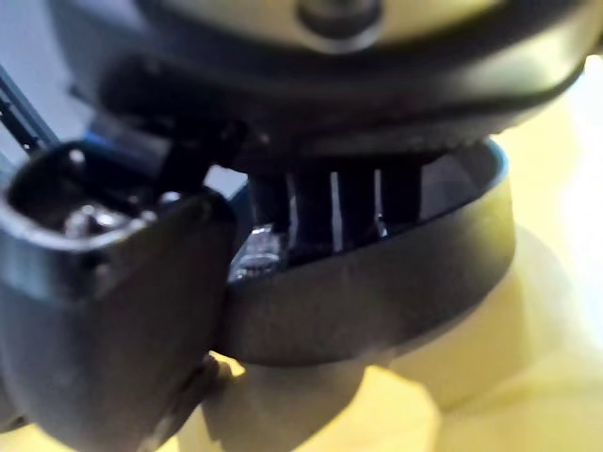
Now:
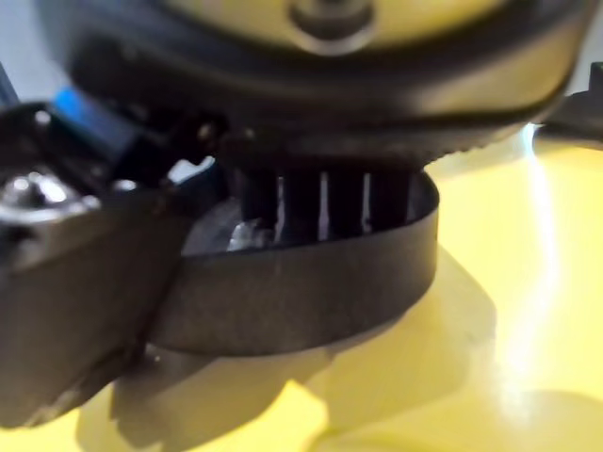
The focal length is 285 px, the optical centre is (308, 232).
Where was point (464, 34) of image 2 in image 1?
on the gripper
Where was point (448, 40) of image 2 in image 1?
on the gripper
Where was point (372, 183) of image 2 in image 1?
on the gripper
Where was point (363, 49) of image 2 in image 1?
on the gripper
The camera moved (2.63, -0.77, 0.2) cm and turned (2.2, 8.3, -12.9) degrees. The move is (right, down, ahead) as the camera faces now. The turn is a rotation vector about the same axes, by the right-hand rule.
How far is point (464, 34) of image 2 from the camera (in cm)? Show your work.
Match in image 1: it moves with the camera, so can't triangulate
Estimated depth ≈ 4.5 cm
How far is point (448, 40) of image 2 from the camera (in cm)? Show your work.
Match in image 1: it moves with the camera, so can't triangulate
Estimated depth ≈ 4.5 cm
